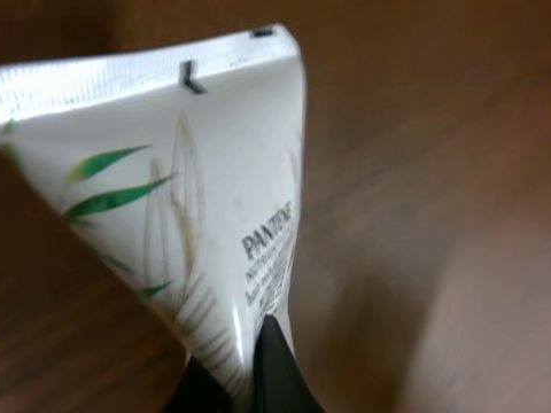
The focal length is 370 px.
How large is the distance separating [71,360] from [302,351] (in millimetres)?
99

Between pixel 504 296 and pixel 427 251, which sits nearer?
pixel 427 251

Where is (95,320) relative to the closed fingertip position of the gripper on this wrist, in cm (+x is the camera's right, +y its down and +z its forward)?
(-5.4, 0.6, 3.0)

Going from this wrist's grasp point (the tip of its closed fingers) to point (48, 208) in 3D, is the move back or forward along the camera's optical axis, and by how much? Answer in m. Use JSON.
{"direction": "forward", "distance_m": 0.019}

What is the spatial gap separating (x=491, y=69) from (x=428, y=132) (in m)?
0.063

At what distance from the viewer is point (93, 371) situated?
0.127 meters

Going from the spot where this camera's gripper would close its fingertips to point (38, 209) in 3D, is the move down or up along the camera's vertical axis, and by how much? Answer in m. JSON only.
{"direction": "up", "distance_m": 0.033}

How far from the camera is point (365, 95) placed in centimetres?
17.6

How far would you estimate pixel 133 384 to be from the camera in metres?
0.135

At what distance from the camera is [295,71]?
15.2cm

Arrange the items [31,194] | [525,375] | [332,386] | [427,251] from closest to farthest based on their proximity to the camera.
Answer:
[31,194], [332,386], [427,251], [525,375]

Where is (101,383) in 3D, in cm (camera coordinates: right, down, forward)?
(-6.3, 6.4, 12.8)

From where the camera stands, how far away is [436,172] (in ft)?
0.683

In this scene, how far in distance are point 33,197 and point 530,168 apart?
0.283 meters

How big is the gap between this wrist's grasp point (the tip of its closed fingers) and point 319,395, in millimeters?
111

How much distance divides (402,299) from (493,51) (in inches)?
5.93

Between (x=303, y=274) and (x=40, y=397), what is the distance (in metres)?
0.110

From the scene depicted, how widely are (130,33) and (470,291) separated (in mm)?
233

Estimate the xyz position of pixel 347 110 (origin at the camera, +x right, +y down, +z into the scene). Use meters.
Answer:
(0.032, -0.043, 0.172)

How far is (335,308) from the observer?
182 mm

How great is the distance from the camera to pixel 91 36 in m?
0.115

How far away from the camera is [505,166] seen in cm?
24.0

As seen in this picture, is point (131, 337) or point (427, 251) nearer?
point (131, 337)

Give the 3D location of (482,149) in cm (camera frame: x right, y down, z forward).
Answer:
(12.0, -3.3, 22.7)

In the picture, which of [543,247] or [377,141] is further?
[543,247]

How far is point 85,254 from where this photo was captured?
0.121 meters

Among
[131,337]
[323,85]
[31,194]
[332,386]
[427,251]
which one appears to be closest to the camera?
[31,194]
